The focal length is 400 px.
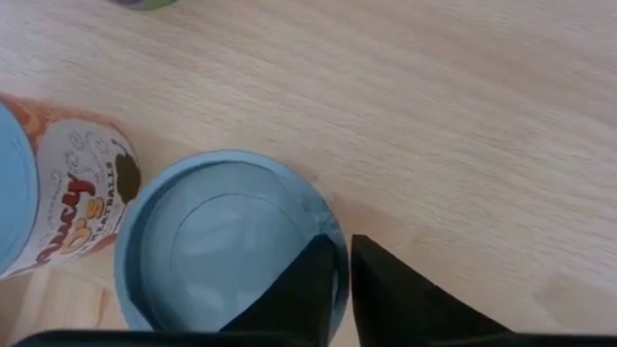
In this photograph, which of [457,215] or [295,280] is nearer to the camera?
[295,280]

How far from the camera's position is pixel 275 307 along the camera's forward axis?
0.214ft

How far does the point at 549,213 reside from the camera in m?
0.149

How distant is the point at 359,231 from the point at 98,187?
9.6 centimetres

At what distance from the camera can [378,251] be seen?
9.5 cm

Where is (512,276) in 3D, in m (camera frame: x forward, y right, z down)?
(0.149, 0.077, 0.039)

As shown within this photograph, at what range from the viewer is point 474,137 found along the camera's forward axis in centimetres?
15.2

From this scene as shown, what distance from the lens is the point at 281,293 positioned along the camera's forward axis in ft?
0.232

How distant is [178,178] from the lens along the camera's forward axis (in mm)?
107

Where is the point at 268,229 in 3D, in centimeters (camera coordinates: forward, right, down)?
(10.7, -1.1, 1.5)

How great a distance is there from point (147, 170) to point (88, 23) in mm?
67

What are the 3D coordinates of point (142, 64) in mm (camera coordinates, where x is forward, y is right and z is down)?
(163, -69, -45)

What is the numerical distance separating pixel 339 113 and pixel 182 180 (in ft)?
0.235

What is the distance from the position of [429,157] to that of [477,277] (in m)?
0.050

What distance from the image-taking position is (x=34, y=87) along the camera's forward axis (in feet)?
0.546

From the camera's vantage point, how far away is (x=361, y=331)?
0.092 m

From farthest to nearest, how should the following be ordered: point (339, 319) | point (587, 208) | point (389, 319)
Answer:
point (587, 208), point (339, 319), point (389, 319)

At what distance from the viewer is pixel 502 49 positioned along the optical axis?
0.151 meters

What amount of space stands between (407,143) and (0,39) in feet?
0.586

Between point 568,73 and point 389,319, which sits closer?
point 389,319

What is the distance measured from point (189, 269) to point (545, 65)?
0.477 ft

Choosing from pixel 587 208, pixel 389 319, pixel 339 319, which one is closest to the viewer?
pixel 389 319

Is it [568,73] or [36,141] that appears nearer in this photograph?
[36,141]
